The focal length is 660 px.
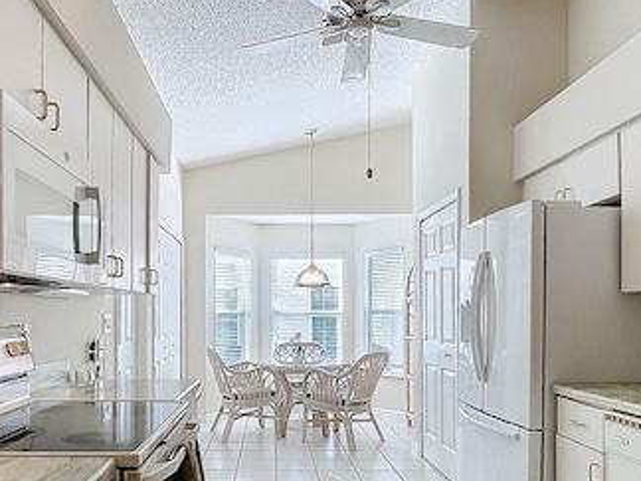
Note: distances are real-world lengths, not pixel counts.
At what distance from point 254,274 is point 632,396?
234 inches

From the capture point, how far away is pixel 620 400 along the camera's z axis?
251 cm

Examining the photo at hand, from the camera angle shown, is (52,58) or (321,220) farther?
(321,220)

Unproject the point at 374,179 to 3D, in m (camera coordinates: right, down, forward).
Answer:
(0.58, -0.66, 7.53)

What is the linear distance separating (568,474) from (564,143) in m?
1.75

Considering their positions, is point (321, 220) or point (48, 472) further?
point (321, 220)

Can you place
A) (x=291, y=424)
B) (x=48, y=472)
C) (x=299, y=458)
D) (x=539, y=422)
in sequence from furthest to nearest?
(x=291, y=424)
(x=299, y=458)
(x=539, y=422)
(x=48, y=472)

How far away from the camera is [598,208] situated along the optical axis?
3163 millimetres

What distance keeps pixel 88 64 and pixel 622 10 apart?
3002 millimetres

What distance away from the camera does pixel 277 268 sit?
8257 millimetres

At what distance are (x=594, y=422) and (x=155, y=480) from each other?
75.9 inches

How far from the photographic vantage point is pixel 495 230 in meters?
3.41

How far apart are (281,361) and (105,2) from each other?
5.45 m

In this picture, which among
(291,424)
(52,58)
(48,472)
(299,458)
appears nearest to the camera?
(48,472)

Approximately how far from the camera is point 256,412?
617cm

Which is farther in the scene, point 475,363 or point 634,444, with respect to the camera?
point 475,363

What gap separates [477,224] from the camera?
3640mm

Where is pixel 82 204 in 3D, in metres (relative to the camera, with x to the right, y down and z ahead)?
(-0.71, -0.10, 1.93)

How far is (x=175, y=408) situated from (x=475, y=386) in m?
2.05

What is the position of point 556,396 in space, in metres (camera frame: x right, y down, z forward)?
(1.05, 0.71, 2.99)

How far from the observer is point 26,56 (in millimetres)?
1631

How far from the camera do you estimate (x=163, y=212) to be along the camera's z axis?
602cm

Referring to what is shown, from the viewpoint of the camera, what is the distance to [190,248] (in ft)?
24.1
